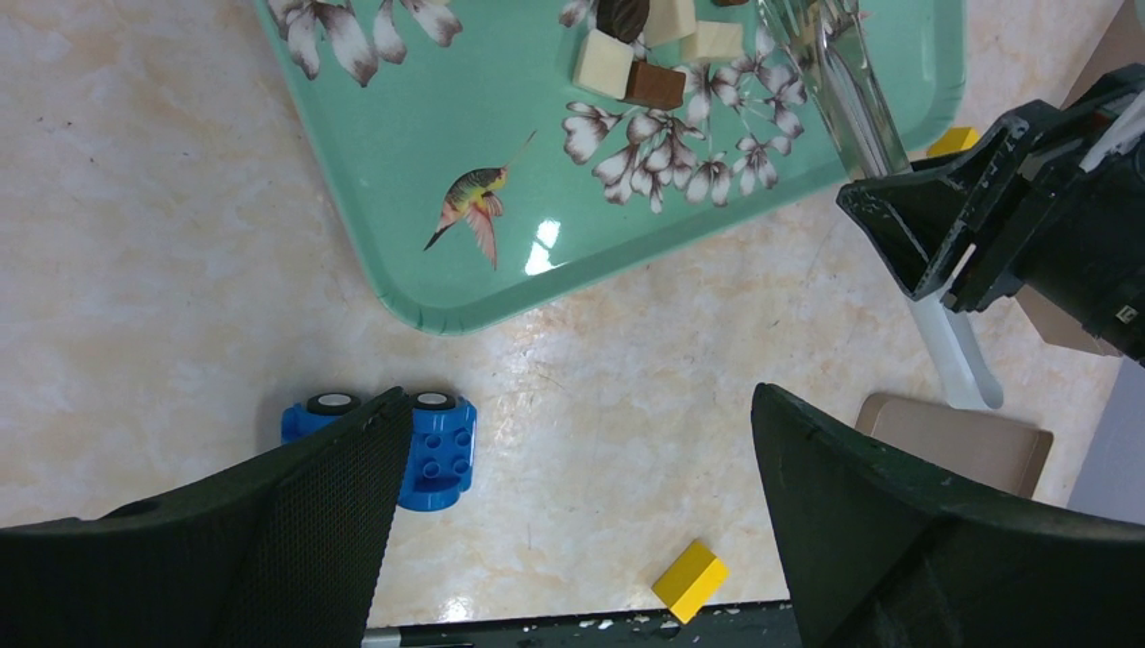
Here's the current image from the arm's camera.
How wide do my fingers need to spread to hold the yellow block at column 693, row 577?
Answer:
Approximately 1.3 in.
Compare the yellow block at column 693, row 577 with the brown chocolate cube at column 654, row 81: which one is closer to the camera?
Answer:
Closer: the brown chocolate cube
depth of the green tray at column 447, row 108
Answer:
Looks like 11.2 in.
How long would the yellow block at column 693, row 577 be if I held it up to a ruler?
Answer:
close to 1.9 in
